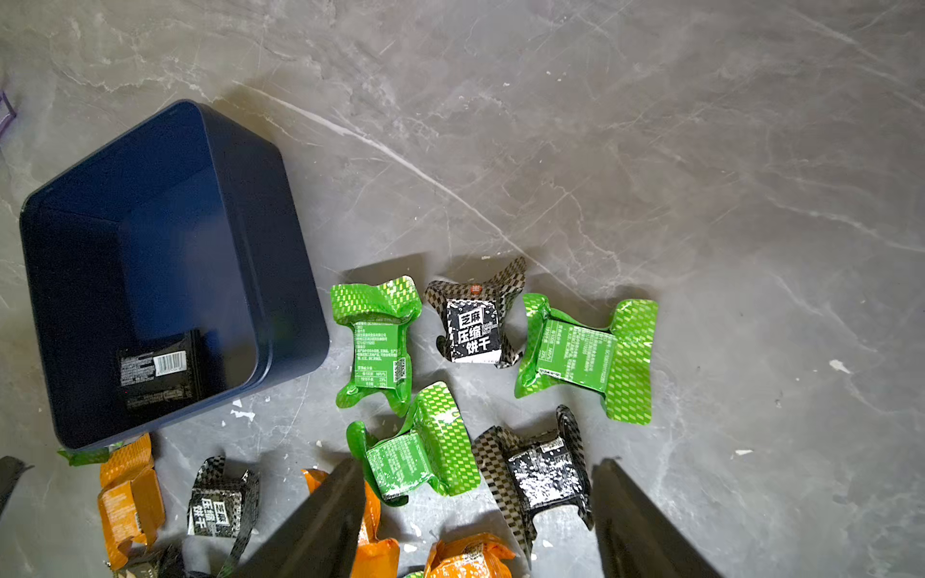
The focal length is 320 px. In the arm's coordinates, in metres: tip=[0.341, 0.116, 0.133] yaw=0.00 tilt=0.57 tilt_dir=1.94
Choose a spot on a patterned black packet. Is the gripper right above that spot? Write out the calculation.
Patterned black packet: pixel (535, 472)
Where the gripper would land: (512, 388)
Gap right in the picture ≈ 0.014 m
Gap up in the picture ≈ -0.047 m
Picture right, in the arm's axes = (cos(yaw), sin(yaw)) = (cos(0.00), sin(0.00)) = (1.000, 0.000)
Picture up, in the arm's axes = (-sin(yaw), cos(yaw)) = (0.000, 1.000)
Move = gap right × picture right + gap up × picture up = 0.014 × (1.000, 0.000) + (-0.047) × (0.000, 1.000) = (0.014, -0.047) m
New position = tip + move = (0.341, 0.116) + (0.014, -0.047) = (0.355, 0.069) m
Length of the move = √(0.014² + (-0.047)²) = 0.049 m
Lined up (within 0.02 m)? 0.049 ≥ 0.02, so no
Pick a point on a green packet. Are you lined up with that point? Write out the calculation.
Green packet: pixel (599, 360)
Where the gripper would land: (512, 388)
Gap right in the picture ≈ 0.052 m
Gap up in the picture ≈ 0.019 m
Picture right, in the arm's axes = (cos(yaw), sin(yaw)) = (cos(0.00), sin(0.00)) = (1.000, 0.000)
Picture up, in the arm's axes = (-sin(yaw), cos(yaw)) = (0.000, 1.000)
Move = gap right × picture right + gap up × picture up = 0.052 × (1.000, 0.000) + 0.019 × (0.000, 1.000) = (0.052, 0.019) m
New position = tip + move = (0.341, 0.116) + (0.052, 0.019) = (0.393, 0.135) m
Length of the move = √(0.052² + 0.019²) = 0.055 m
Lined up (within 0.02 m)? 0.055 ≥ 0.02, so no
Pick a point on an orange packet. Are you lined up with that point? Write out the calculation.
Orange packet: pixel (130, 500)
Where the gripper would land: (512, 388)
Gap right in the picture ≈ -0.309 m
Gap up in the picture ≈ -0.098 m
Picture right, in the arm's axes = (cos(yaw), sin(yaw)) = (cos(0.00), sin(0.00)) = (1.000, 0.000)
Picture up, in the arm's axes = (-sin(yaw), cos(yaw)) = (0.000, 1.000)
Move = gap right × picture right + gap up × picture up = -0.309 × (1.000, 0.000) + (-0.098) × (0.000, 1.000) = (-0.309, -0.098) m
New position = tip + move = (0.341, 0.116) + (-0.309, -0.098) = (0.032, 0.018) m
Length of the move = √((-0.309)² + (-0.098)²) = 0.324 m
Lined up (within 0.02 m)? 0.324 ≥ 0.02, so no
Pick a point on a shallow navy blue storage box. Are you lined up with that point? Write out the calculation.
Shallow navy blue storage box: pixel (165, 245)
Where the gripper would land: (512, 388)
Gap right in the picture ≈ -0.310 m
Gap up in the picture ≈ 0.100 m
Picture right, in the arm's axes = (cos(yaw), sin(yaw)) = (cos(0.00), sin(0.00)) = (1.000, 0.000)
Picture up, in the arm's axes = (-sin(yaw), cos(yaw)) = (0.000, 1.000)
Move = gap right × picture right + gap up × picture up = -0.310 × (1.000, 0.000) + 0.100 × (0.000, 1.000) = (-0.310, 0.100) m
New position = tip + move = (0.341, 0.116) + (-0.310, 0.100) = (0.031, 0.216) m
Length of the move = √((-0.310)² + 0.100²) = 0.326 m
Lined up (within 0.02 m)? 0.326 ≥ 0.02, so no
